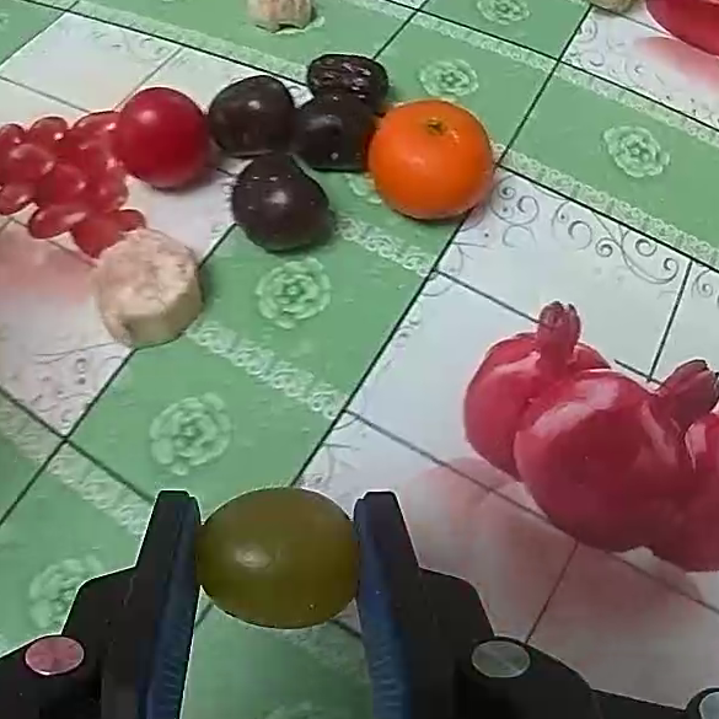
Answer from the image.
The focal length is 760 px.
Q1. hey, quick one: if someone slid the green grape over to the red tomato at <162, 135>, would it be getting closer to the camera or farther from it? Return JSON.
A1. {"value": "farther"}

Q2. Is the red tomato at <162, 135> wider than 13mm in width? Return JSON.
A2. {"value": true}

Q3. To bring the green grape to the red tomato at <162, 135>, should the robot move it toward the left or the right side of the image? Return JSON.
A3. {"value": "left"}

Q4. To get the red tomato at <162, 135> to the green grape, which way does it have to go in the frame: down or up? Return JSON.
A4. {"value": "down"}

